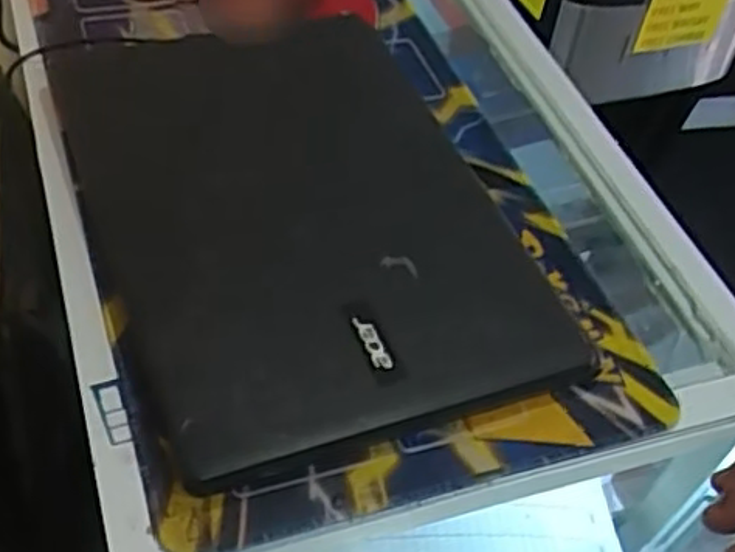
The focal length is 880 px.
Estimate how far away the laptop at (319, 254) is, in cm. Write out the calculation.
Endpoints: (187, 37), (329, 461)
Physical size: about 27.9 cm
Apparent size = sqrt((329 - 187)^2 + (461 - 37)^2) = 447 px
Depth = focal length * physical size / apparent size = 880 * 27.9 / 447 = 54.9 cm
